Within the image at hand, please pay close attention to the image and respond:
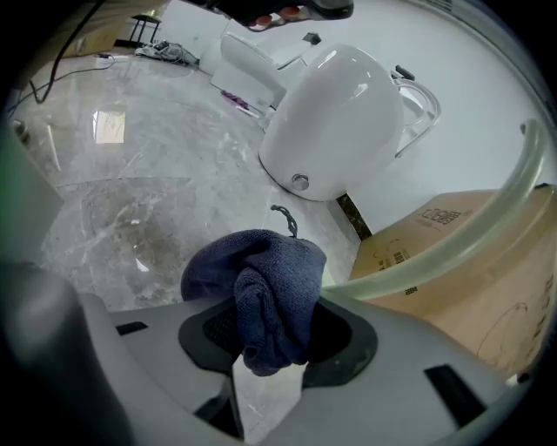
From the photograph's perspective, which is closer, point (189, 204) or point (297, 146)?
point (189, 204)

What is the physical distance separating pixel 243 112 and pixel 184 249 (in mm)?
906

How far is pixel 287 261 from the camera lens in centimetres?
7.8

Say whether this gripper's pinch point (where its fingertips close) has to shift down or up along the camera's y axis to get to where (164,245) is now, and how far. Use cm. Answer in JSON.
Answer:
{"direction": "up", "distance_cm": 2.4}

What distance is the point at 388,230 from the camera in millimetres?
660

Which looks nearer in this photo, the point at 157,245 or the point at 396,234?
the point at 157,245

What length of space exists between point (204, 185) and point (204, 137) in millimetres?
196

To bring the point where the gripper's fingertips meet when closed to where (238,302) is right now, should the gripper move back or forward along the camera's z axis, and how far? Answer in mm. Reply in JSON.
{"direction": "back", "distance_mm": 34}

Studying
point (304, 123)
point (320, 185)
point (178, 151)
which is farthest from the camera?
point (320, 185)

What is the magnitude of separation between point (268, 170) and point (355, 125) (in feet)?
0.949

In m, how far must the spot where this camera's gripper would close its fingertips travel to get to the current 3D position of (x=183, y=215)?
0.172

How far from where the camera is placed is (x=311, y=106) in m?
0.258

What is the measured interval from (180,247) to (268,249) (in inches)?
5.76

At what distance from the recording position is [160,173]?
0.176 metres

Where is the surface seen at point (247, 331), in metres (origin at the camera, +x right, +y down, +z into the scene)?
(-0.020, 0.068, 0.068)

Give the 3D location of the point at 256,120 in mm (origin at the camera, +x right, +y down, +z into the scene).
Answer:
(-152, -688, 741)

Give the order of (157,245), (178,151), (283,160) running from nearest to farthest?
(157,245) → (178,151) → (283,160)

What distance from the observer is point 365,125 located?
0.246 meters

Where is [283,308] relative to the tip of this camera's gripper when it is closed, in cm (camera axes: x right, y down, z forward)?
(1.0, -0.2, -3.6)

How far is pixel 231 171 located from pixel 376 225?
96.9 cm

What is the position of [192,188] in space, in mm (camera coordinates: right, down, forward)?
(-158, -64, 211)

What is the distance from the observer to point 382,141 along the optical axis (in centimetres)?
29.9

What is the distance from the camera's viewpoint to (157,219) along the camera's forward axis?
5.74 inches

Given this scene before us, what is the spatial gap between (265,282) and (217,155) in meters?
0.347

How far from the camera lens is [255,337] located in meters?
0.067

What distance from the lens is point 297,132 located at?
313 millimetres

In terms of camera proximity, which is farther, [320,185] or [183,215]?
[320,185]
